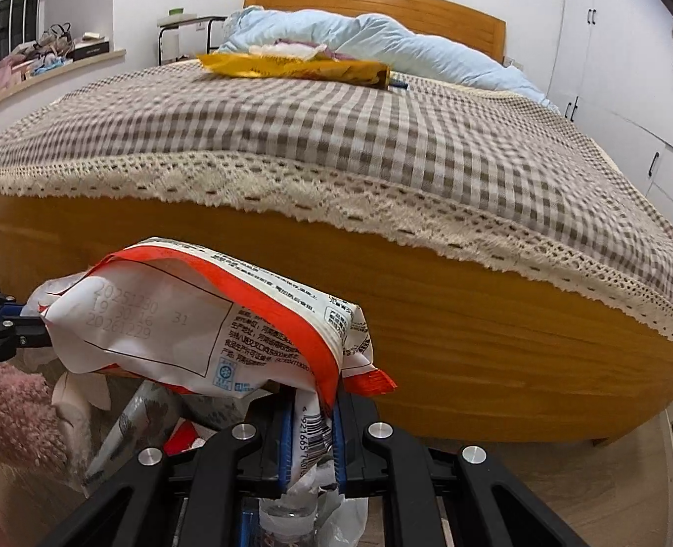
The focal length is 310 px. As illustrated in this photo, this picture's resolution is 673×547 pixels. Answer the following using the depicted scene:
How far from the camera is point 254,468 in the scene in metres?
0.062

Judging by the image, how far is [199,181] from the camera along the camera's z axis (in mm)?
176

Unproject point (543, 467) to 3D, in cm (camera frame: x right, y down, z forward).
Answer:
(43.8, 38.0, 42.1)

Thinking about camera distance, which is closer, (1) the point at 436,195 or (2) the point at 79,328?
(2) the point at 79,328

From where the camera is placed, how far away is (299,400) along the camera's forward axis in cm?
8.5

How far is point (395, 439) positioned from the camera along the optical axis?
7.0cm

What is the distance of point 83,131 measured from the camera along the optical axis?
0.186 metres

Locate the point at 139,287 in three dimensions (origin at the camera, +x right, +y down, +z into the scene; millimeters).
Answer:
(-55, 3, 73)

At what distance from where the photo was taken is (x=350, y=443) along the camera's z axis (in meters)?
0.072

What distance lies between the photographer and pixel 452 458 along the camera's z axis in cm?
6.6

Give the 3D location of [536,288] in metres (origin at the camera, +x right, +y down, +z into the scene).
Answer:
(0.148, 0.008, 0.189)

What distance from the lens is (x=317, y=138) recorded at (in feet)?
0.548

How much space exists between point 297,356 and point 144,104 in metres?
0.254

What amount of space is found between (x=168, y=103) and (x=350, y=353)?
0.754 ft

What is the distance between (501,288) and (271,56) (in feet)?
1.012

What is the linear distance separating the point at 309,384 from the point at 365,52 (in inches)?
43.71

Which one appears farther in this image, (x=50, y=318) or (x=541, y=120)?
(x=541, y=120)

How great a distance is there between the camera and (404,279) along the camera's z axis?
0.207 m

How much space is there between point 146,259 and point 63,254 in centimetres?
32.4

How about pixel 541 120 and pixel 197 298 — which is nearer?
pixel 197 298

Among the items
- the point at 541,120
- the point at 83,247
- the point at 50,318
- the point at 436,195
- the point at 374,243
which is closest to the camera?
the point at 50,318

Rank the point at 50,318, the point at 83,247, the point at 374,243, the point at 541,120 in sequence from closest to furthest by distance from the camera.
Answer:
the point at 50,318 → the point at 374,243 → the point at 83,247 → the point at 541,120

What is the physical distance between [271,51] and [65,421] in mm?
582
